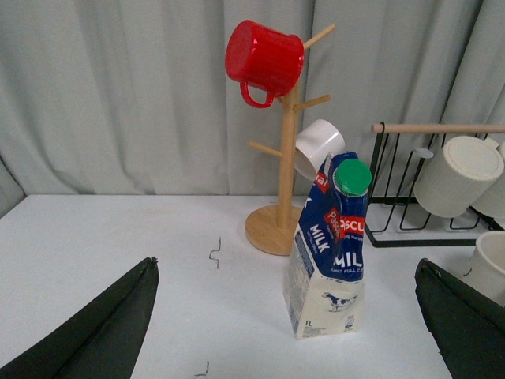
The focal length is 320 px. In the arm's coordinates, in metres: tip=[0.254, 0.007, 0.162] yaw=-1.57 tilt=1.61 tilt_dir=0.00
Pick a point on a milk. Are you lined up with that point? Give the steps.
Milk: at (330, 253)
Where the gripper would land if lowered vertically: below the image
Gap right in the image: about 0.068 m
Gap up in the image: about 0.156 m
Image right, in the arm's axes = (cos(yaw), sin(yaw)) = (cos(-1.57), sin(-1.57)) = (0.001, -1.000)
Image up, in the arm's axes = (-sin(yaw), cos(yaw)) = (1.000, 0.001)
Move = gap right * image right + gap up * image up = 0.068 * (0.001, -1.000) + 0.156 * (1.000, 0.001) = (0.156, -0.068) m
Target = tip + move = (0.254, 0.007) + (0.156, -0.068) = (0.410, -0.061) m
Length of the move = sqrt(0.156^2 + (-0.068)^2) = 0.170 m
Lined up (within 0.02 m)? 0.170 >= 0.02, so no
